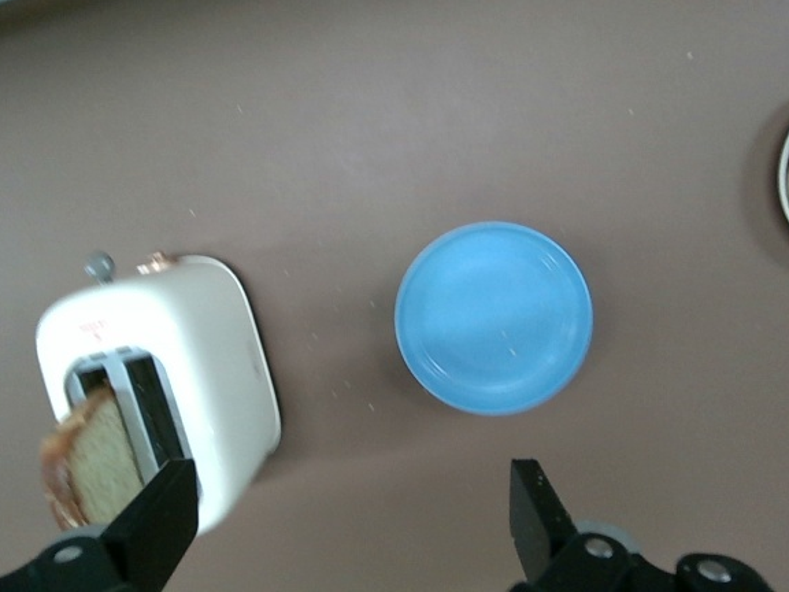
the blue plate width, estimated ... 20 cm
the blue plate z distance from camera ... 56 cm
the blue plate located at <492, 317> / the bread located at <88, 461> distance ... 38 cm
